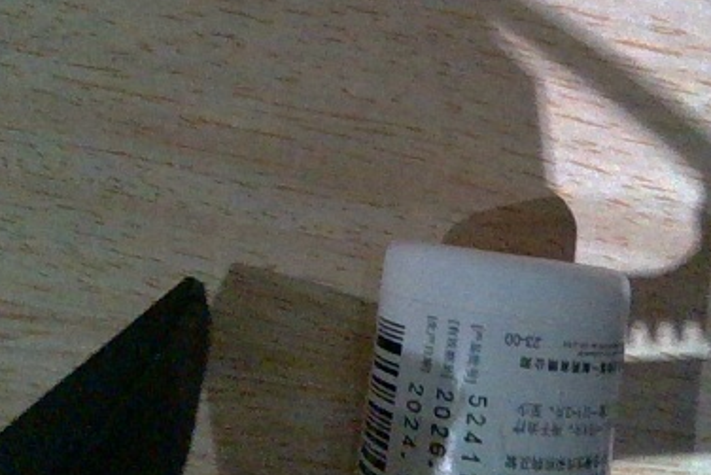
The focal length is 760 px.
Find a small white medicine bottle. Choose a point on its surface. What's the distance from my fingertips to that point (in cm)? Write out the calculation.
Where the fingertips would meet: pixel (473, 312), depth ~ 10.0 cm
Small white medicine bottle: pixel (488, 428), depth ~ 8.0 cm
Ahead = object depth - fingertip depth = 8.0 - 10.0 = -2.0 cm
Right of the fingertips ~ 0.0 cm
Down from the fingertips ~ 0.8 cm
Straight-line distance = sqrt(ahead**2 + right**2 + down**2) = sqrt((-2.0)**2 + 0.0**2 + 0.8**2) = 2.2 cm
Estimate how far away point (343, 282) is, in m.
0.106
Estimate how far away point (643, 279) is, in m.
0.110
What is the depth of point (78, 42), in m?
0.106
